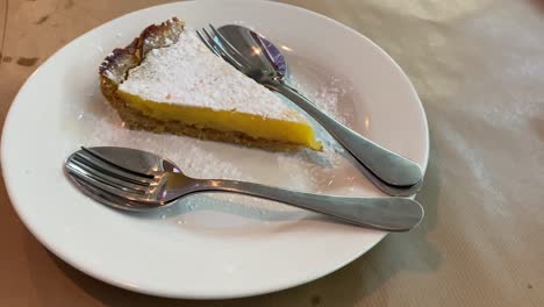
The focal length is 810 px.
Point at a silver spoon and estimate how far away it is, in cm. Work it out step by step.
Location: (173, 185)
Opposite edges: (65, 168), (421, 216)
Apparent size = √((421 − 65)² + (216 − 168)²) = 359 px
Actual size ≈ 16.0 cm
Distance from the camera = focal length × actual size ÷ apparent size = 810 × 16.0 ÷ 359 = 36.1 cm
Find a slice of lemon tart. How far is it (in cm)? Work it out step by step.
Location: (195, 93)
Opposite edges: (107, 58), (321, 147)
Apparent size = √((321 − 107)² + (147 − 58)²) = 232 px
Actual size ≈ 12.0 cm
Distance from the camera = focal length × actual size ÷ apparent size = 810 × 12.0 ÷ 232 = 41.9 cm
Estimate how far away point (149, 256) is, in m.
0.335
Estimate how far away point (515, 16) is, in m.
0.507
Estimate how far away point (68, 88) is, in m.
0.409
